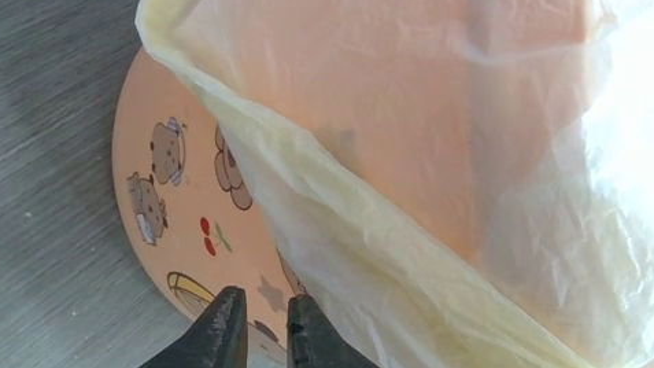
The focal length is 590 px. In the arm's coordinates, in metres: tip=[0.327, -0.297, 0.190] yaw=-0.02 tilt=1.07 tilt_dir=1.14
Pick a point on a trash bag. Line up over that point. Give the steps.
Trash bag: at (450, 55)
Where the gripper would land: (60, 283)
Error right in the image ≈ 0.006 m
Error up in the image ≈ 0.049 m
Image right, in the arm's axes = (cos(yaw), sin(yaw)) = (cos(-0.02), sin(-0.02)) = (1.000, -0.020)
Image up, in the arm's axes = (-sin(yaw), cos(yaw)) = (0.020, 1.000)
Move = error right * image right + error up * image up = 0.006 * (1.000, -0.020) + 0.049 * (0.020, 1.000) = (0.007, 0.049) m
New position = tip + move = (0.327, -0.297) + (0.007, 0.049) = (0.334, -0.248) m
Distance to move = sqrt(0.007^2 + 0.049^2) = 0.049 m
Lined up to begin with (within 0.02 m)? 0.049 >= 0.02, so no
